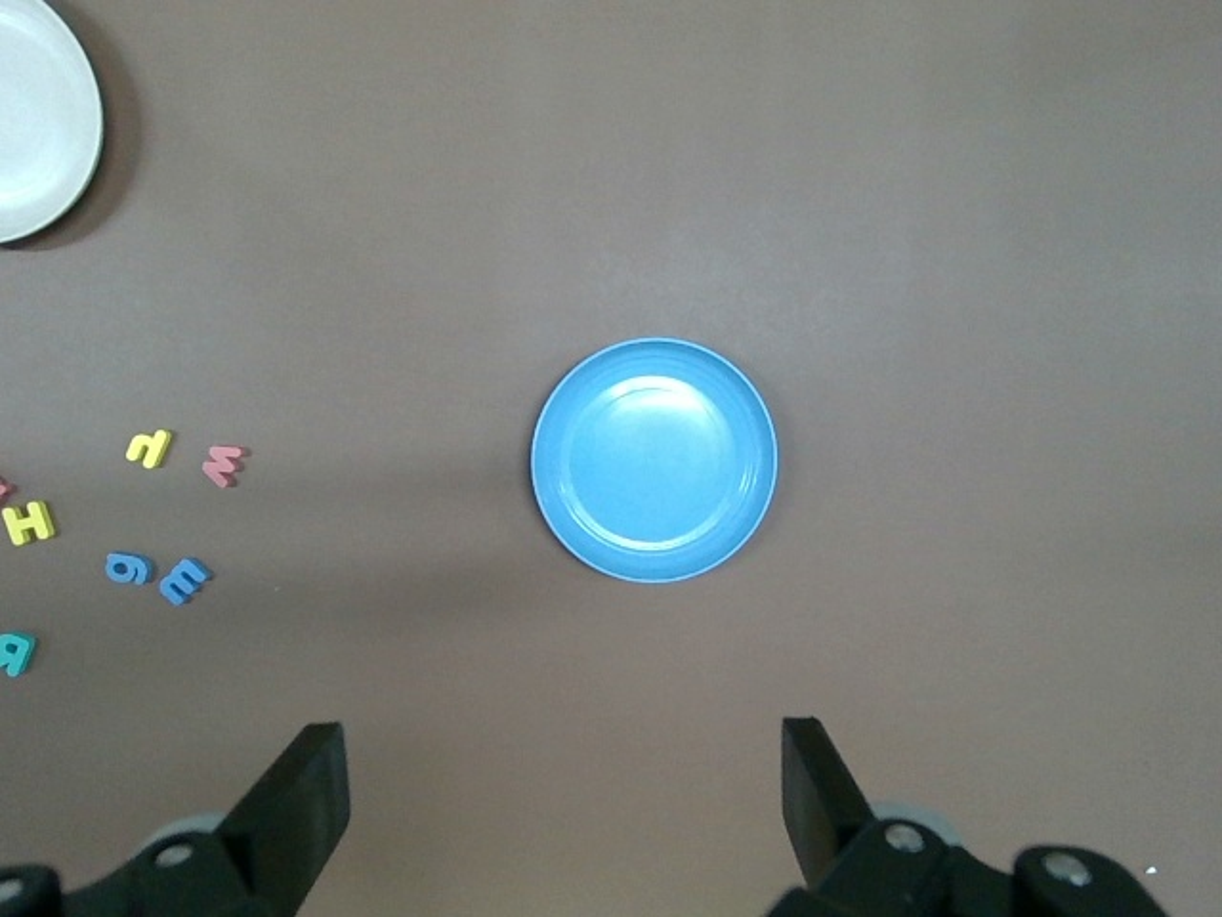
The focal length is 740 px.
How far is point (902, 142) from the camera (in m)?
0.59
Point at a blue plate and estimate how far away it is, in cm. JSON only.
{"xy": [655, 438], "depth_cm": 60.9}
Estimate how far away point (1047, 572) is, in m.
0.64
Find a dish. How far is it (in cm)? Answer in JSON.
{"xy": [48, 86], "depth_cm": 56.1}
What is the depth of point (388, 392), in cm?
60.1
